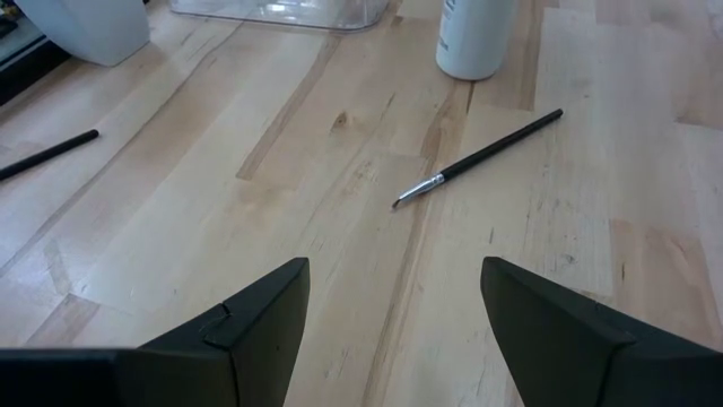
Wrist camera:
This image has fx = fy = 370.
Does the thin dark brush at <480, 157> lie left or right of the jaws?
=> right
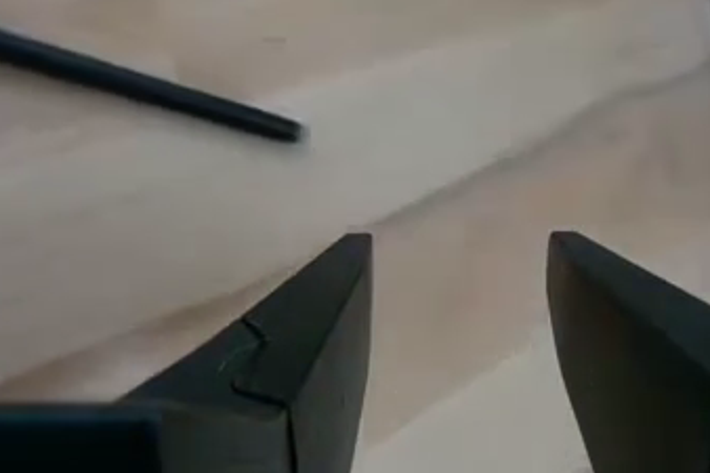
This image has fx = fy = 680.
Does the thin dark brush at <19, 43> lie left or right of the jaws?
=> left
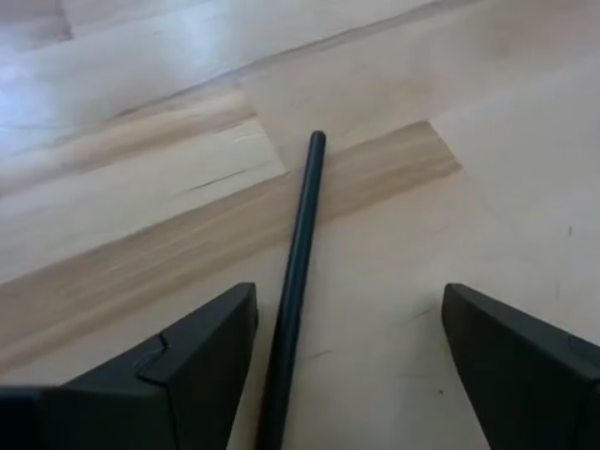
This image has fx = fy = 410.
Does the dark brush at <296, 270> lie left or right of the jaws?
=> left
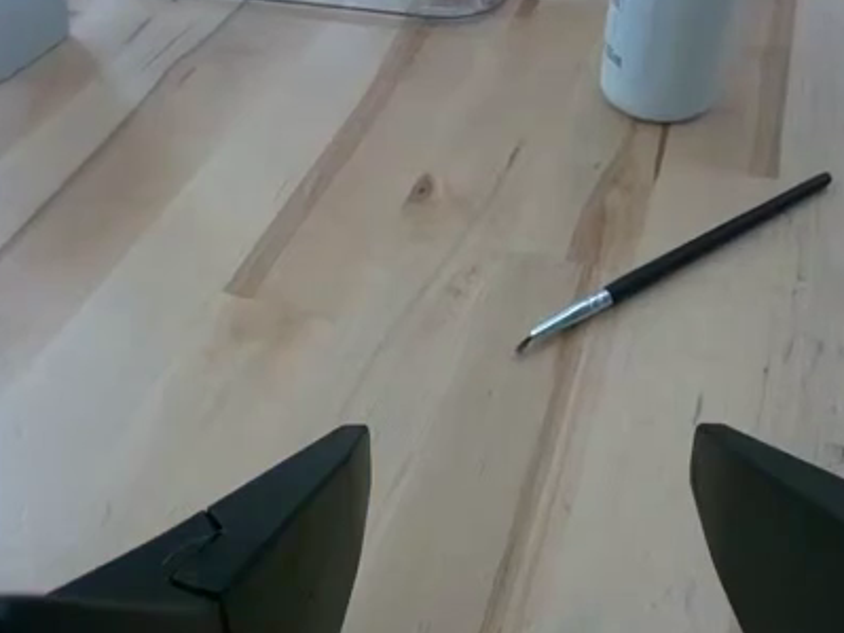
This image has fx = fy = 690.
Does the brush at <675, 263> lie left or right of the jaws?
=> right
